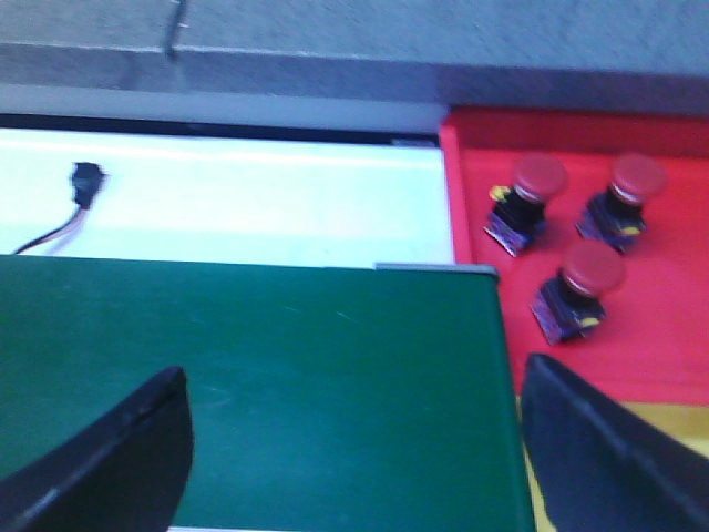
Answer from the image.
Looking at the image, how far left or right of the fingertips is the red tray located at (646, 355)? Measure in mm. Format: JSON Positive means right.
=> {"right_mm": 202}
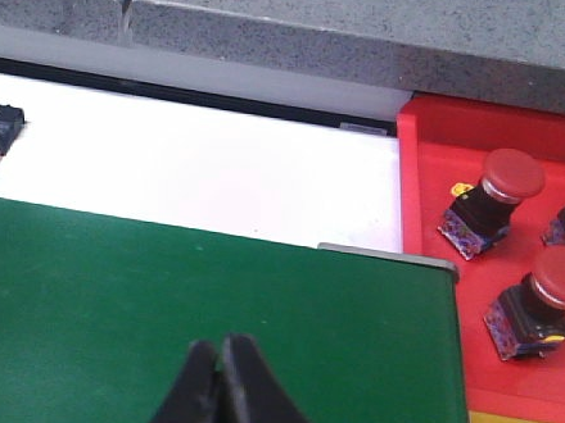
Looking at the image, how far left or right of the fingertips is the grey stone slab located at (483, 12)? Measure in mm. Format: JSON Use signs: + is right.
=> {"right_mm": 189}
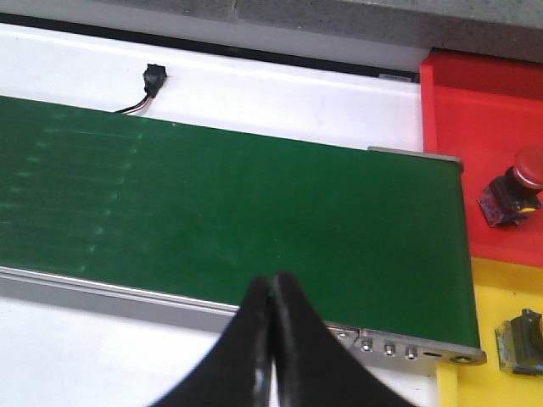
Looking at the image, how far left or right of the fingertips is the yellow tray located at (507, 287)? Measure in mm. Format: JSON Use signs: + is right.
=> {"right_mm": 196}
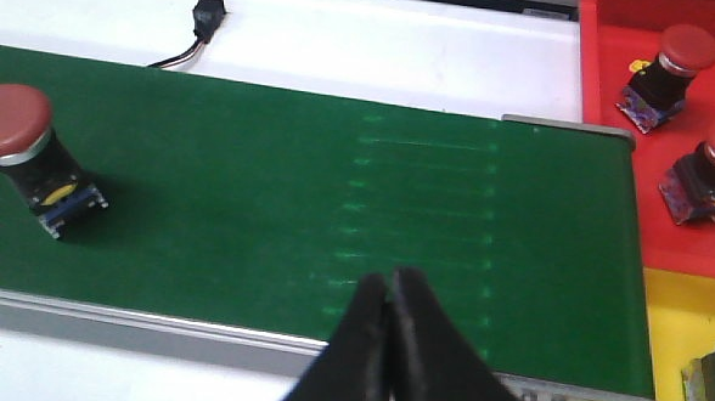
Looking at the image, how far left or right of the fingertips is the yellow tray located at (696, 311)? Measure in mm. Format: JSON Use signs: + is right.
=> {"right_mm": 182}
